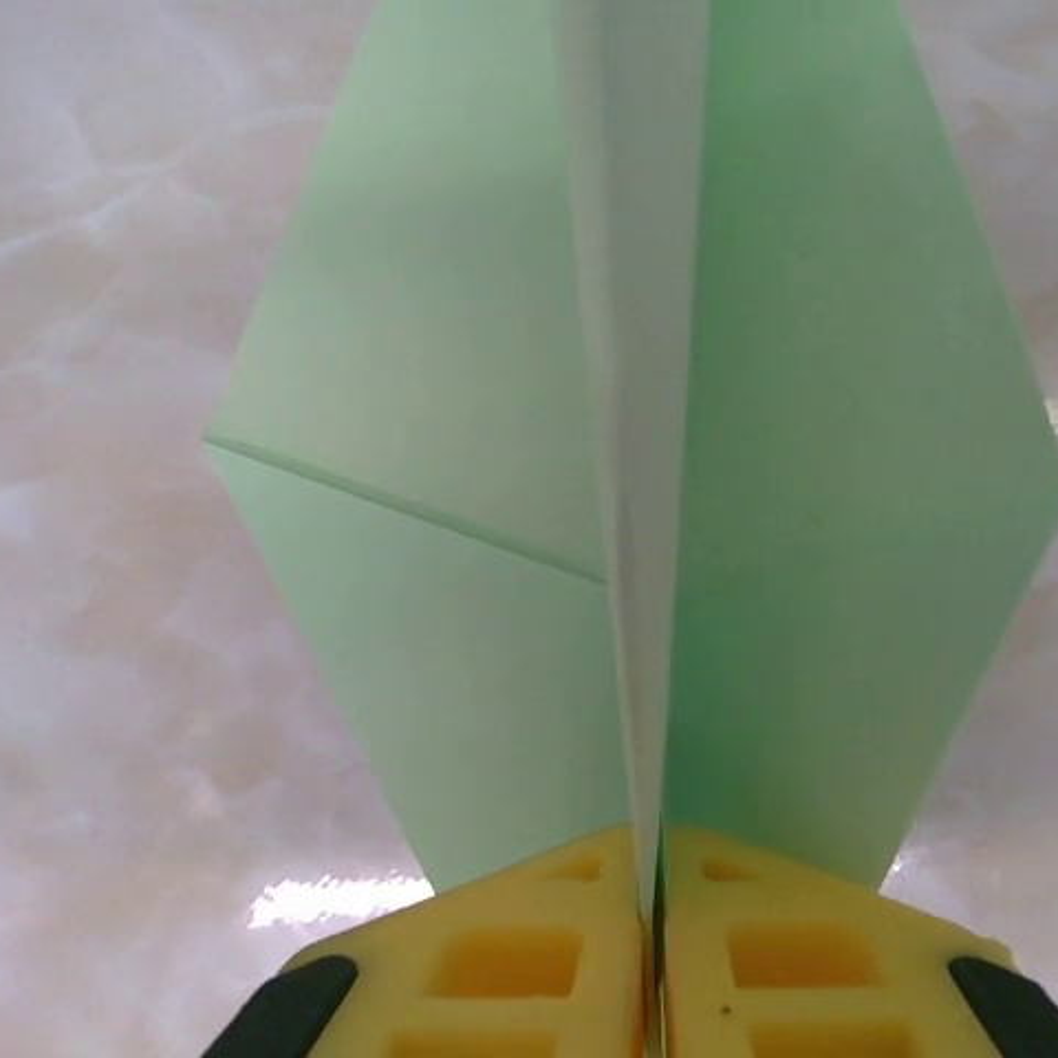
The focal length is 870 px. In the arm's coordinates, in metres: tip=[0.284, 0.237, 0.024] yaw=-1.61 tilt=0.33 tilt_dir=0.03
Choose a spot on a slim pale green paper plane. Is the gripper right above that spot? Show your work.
Slim pale green paper plane: pixel (635, 298)
Going straight down, the gripper lands at: (660, 819)
Error right in the picture: about -0.002 m
Error up in the picture: about 0.062 m
Picture right, in the arm's axes = (cos(yaw), sin(yaw)) = (cos(-1.61), sin(-1.61)) = (-0.039, -0.999)
Picture up, in the arm's axes = (-sin(yaw), cos(yaw)) = (0.999, -0.039)
Move = error right * picture right + error up * picture up = -0.002 * (-0.039, -0.999) + 0.062 * (0.999, -0.039) = (0.062, 0.000) m
Target = tip + move = (0.284, 0.237) + (0.062, 0.000) = (0.346, 0.237) m
Distance to move = sqrt(0.062^2 + 0.000^2) = 0.062 m
Lined up (within 0.02 m)? 0.062 >= 0.02, so no
